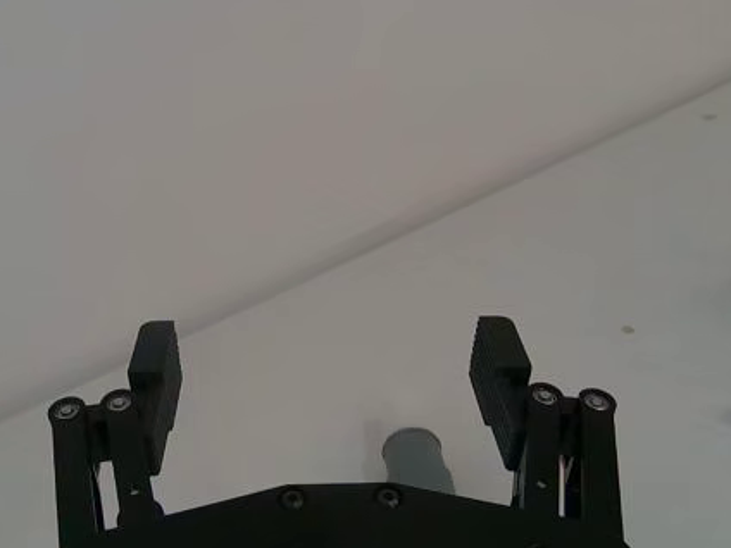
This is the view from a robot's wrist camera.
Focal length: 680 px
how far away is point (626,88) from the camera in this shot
53.4 cm.
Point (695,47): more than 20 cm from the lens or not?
Yes.
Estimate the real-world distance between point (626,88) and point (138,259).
38.8 cm.
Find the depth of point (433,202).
48.3 cm.
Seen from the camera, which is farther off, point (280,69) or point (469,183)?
Point (469,183).
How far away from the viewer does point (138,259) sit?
37.8 cm.
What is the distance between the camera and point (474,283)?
40.3 cm.
